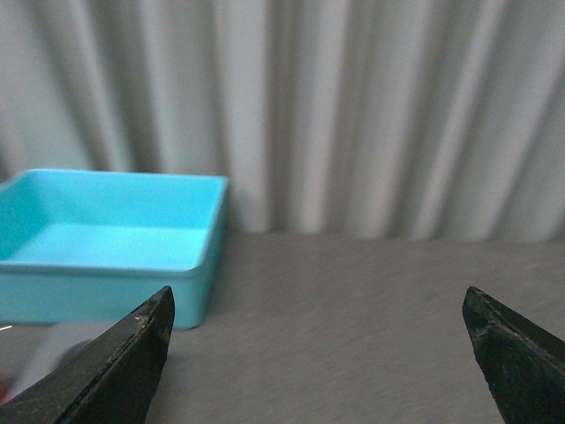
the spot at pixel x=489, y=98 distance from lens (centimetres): 55.2
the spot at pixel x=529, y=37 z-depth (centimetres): 49.8
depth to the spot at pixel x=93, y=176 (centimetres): 56.8
